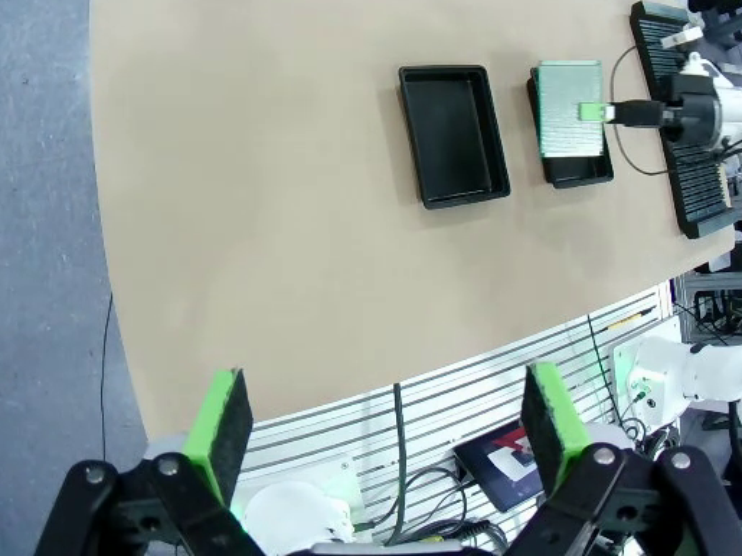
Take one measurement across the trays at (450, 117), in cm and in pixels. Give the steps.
True size ≈ 19.1 cm
Endpoints: (441, 65), (467, 204)
Apparent size = sqrt((467 - 441)^2 + (204 - 65)^2) = 141 px
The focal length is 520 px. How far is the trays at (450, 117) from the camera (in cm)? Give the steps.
Distance from the camera = focal length * true size / apparent size = 520 * 19.1 / 141 = 70.4 cm
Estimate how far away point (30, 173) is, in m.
1.18
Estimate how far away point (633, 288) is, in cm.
84.2
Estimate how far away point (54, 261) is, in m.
1.19
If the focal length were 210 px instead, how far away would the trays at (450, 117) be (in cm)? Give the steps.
Distance from the camera = focal length * true size / apparent size = 210 * 19.1 / 141 = 28.4 cm
